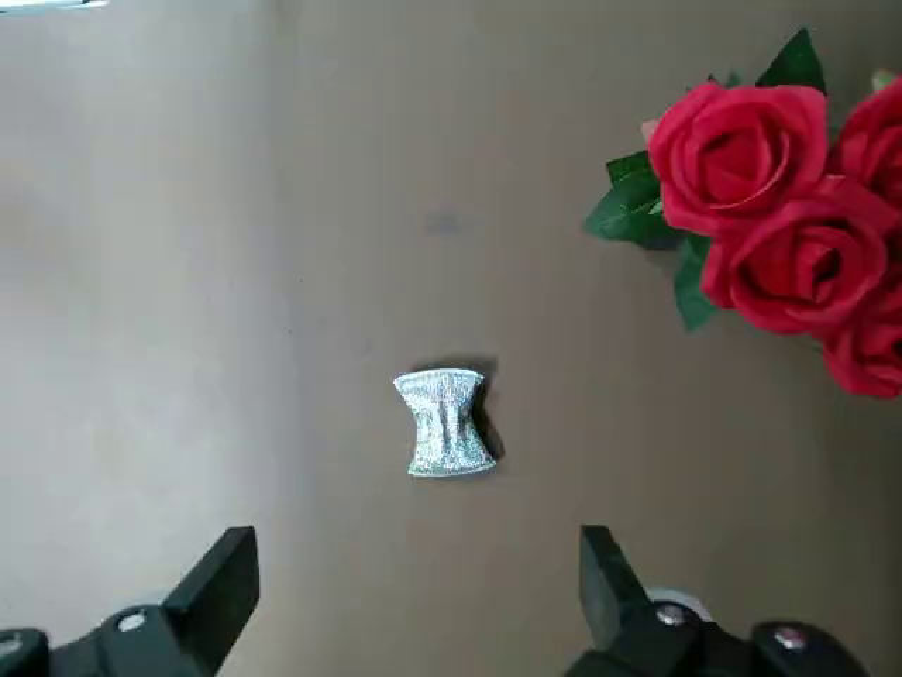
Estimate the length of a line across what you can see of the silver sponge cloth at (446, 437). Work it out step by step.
Physical size ~ 11.7 cm
Edge pixels: (436, 370), (452, 476)
Apparent size = sqrt((452 - 436)**2 + (476 - 370)**2) = 107 px
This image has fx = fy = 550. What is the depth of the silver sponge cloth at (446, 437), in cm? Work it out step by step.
Depth = focal length * physical size / apparent size = 550 * 11.7 / 107 = 60.1 cm
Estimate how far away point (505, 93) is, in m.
0.556
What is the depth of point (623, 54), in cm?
54.8
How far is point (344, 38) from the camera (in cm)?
55.5
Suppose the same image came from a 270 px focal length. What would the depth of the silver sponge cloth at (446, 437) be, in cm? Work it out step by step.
Depth = focal length * physical size / apparent size = 270 * 11.7 / 107 = 29.5 cm
